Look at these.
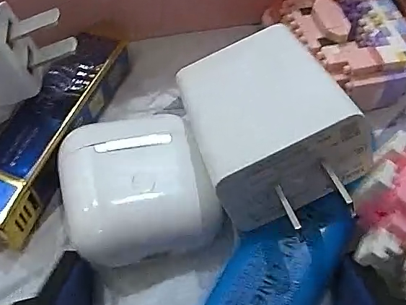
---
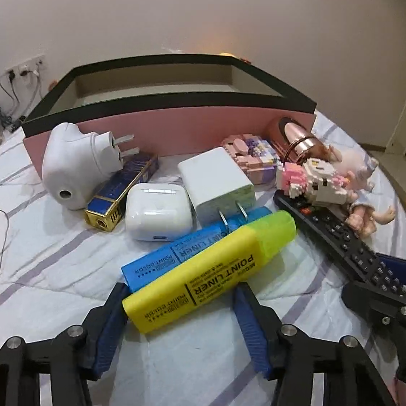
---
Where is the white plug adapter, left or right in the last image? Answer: left
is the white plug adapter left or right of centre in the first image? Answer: right
